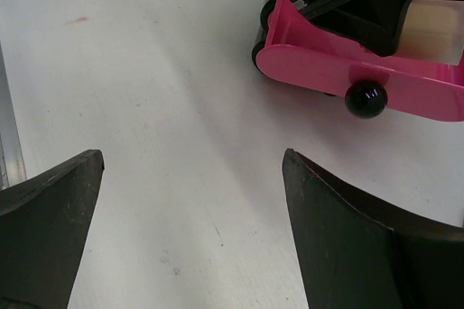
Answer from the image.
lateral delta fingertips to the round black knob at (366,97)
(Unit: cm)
right: 12.3

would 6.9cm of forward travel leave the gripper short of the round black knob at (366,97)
yes

